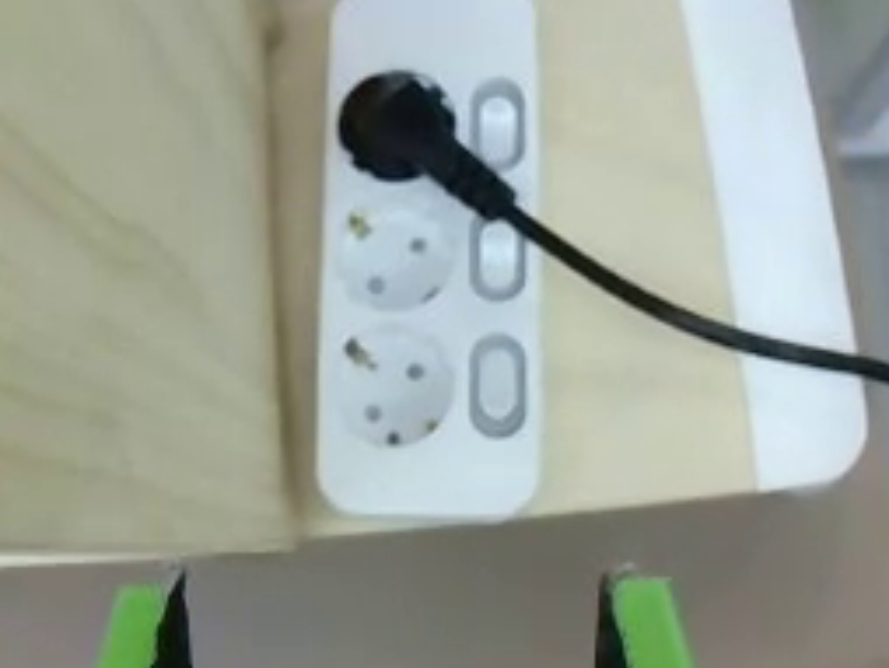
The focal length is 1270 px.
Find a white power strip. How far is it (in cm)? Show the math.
Location: (428, 292)
Edge pixels: (324, 247), (534, 251)
Size in the image = sqrt((534 - 324)**2 + (251 - 247)**2) = 210 px
Real size ~ 6.8 cm
Depth = focal length * real size / size in the image = 1270 * 6.8 / 210 = 41.1 cm
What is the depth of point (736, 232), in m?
0.426
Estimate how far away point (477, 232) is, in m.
0.397
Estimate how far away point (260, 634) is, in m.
0.466
